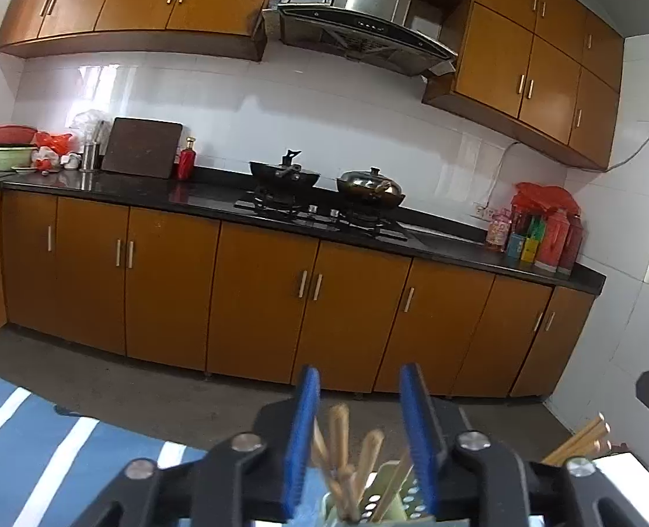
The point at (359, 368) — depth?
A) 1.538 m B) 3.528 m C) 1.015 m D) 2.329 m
A)
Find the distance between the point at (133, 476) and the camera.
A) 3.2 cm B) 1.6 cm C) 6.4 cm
C)
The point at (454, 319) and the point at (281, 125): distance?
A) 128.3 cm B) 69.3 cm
A)
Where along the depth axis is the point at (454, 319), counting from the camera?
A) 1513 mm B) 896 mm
A)
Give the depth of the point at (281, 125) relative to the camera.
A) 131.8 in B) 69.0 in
B)
